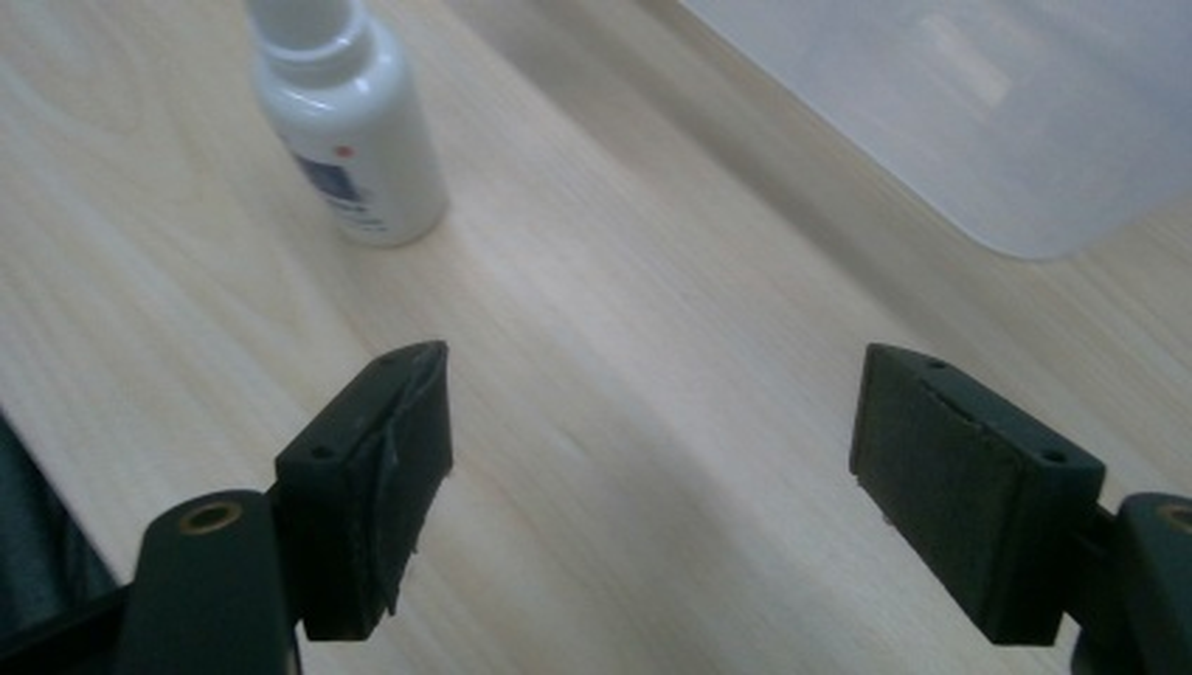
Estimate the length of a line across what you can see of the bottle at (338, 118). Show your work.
Physical span ≈ 2.8 cm
Endpoints: (279, 135), (417, 96)
Apparent span = sqrt((417 - 279)^2 + (135 - 96)^2) = 143 px
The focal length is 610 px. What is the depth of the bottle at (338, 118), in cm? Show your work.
Depth = focal length * physical span / apparent span = 610 * 2.8 / 143 = 11.9 cm
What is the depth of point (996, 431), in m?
0.070
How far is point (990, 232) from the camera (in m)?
0.176
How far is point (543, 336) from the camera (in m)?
0.157
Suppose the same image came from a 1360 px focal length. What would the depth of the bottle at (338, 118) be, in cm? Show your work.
Depth = focal length * physical span / apparent span = 1360 * 2.8 / 143 = 26.6 cm
